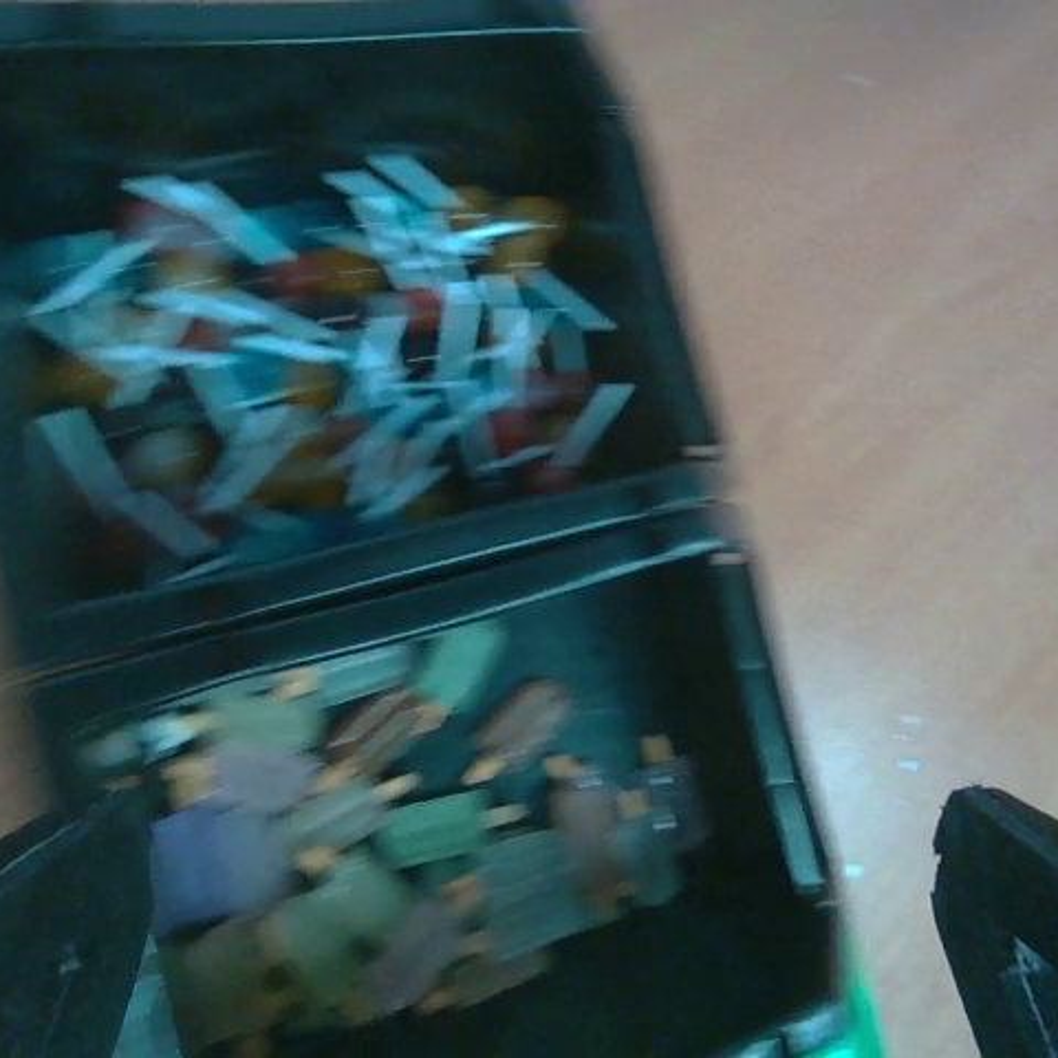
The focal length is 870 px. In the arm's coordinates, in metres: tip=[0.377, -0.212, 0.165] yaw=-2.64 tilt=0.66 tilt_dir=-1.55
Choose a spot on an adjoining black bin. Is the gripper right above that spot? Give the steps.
Adjoining black bin: at (638, 616)
Spot straight below the gripper: (358, 733)
Error right in the picture ≈ 0.085 m
Error up in the picture ≈ 0.033 m
Picture right, in the arm's axes = (cos(yaw), sin(yaw)) = (cos(-2.64), sin(-2.64)) = (-0.877, -0.481)
Picture up, in the arm's axes = (-sin(yaw), cos(yaw)) = (0.481, -0.877)
Move = error right · picture right + error up · picture up = 0.085 · (-0.877, -0.481) + 0.033 · (0.481, -0.877) = (-0.059, -0.070) m
New position = tip + move = (0.377, -0.212) + (-0.059, -0.070) = (0.318, -0.282) m
Distance to move = √((-0.059)² + (-0.070)²) = 0.092 m
Lined up (within 0.02 m)? 0.092 ≥ 0.02, so no
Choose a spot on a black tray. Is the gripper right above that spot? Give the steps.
Black tray: at (34, 104)
Spot straight below the gripper: (358, 733)
Error right in the picture ≈ -0.077 m
Error up in the picture ≈ 0.131 m
Picture right, in the arm's axes = (cos(yaw), sin(yaw)) = (cos(-2.64), sin(-2.64)) = (-0.877, -0.481)
Picture up, in the arm's axes = (-sin(yaw), cos(yaw)) = (0.481, -0.877)
Move = error right · picture right + error up · picture up = -0.077 · (-0.877, -0.481) + 0.131 · (0.481, -0.877) = (0.131, -0.078) m
New position = tip + move = (0.377, -0.212) + (0.131, -0.078) = (0.508, -0.290) m
Distance to move = √(0.131² + (-0.078)²) = 0.152 m
Lined up (within 0.02 m)? 0.152 ≥ 0.02, so no
